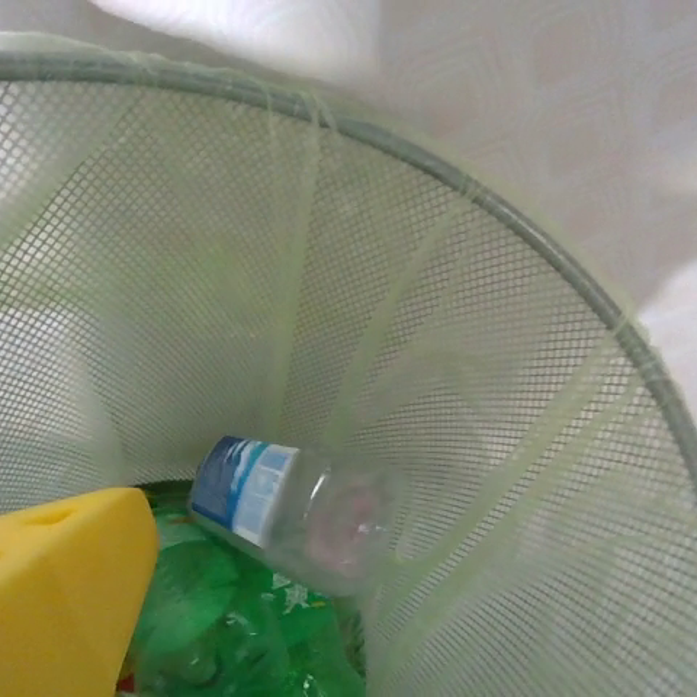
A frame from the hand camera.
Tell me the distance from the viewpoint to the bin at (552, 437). I'd estimate 8.2 inches.
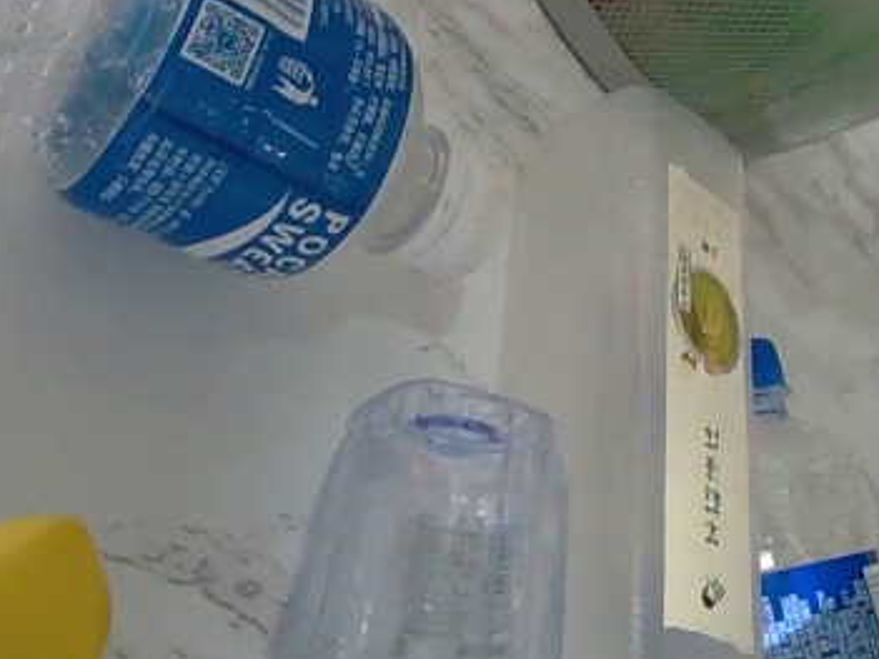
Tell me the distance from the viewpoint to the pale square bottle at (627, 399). I'd estimate 9.4 inches.
